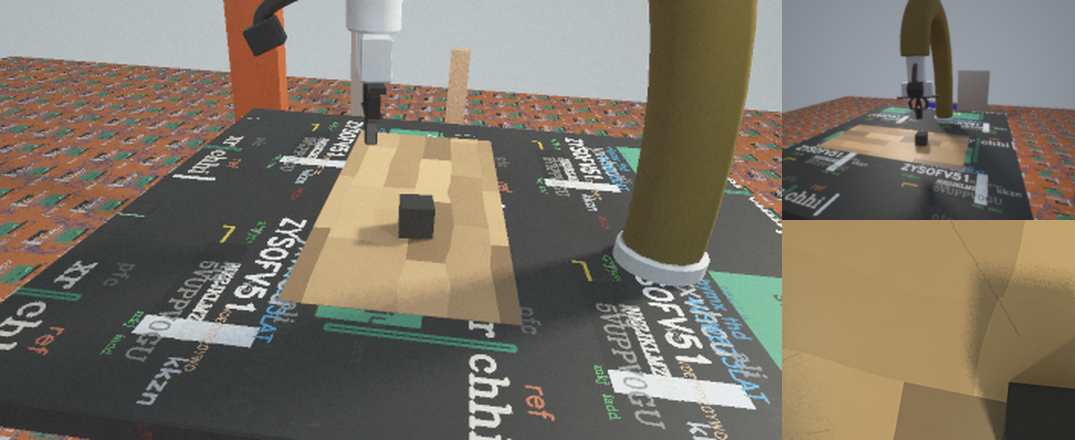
**Question:** How far is pixel (1025, 276) from me, looking through this camera (cm)? Digits only.
**Answer:** 20.9

**Question:** depth from camera for pixel (993, 272)
Answer in cm. Digits only.
**Answer:** 21.0

**Question:** How far is pixel (1056, 384) from where the picture was taken (cm)? Digits only.
**Answer:** 22.8

**Question:** Estimate the real-world distance between pixel (1060, 241) and pixel (1064, 435). Answer in cm. Digits only.
**Answer:** 7.0

**Question:** Estimate how far pixel (1025, 276) lies from pixel (905, 423) in the physical scene. Answer in cm. Digits only.
**Answer:** 8.6

**Question:** Pixel (1060, 241) is less than 30 centimeters from camera, true?
**Answer:** yep

**Question:** Depth estimate for pixel (905, 423), please. Answer in cm. Digits only.
**Answer:** 24.9

